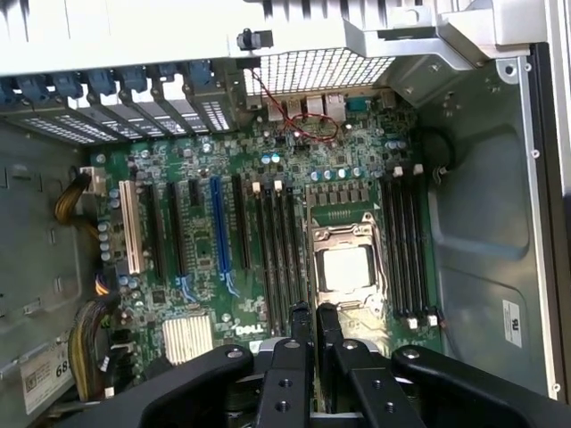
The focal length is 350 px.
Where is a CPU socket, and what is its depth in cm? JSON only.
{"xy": [345, 250], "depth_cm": 34.0}
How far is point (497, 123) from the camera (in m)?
0.229
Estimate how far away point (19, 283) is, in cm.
23.1
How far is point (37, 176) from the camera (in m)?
0.264
